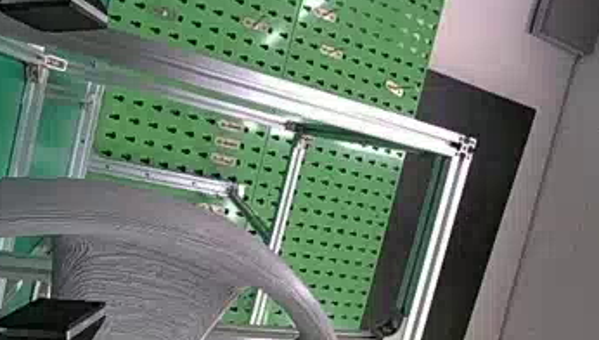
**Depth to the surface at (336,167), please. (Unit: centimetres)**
about 121.9 cm

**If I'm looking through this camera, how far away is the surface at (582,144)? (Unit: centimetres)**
about 163.2 cm

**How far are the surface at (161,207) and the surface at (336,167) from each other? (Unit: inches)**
about 43.2 in

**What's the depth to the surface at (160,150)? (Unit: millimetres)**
about 1019 mm

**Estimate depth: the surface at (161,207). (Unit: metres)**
about 0.136 m

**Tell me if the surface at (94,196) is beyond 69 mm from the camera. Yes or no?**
yes

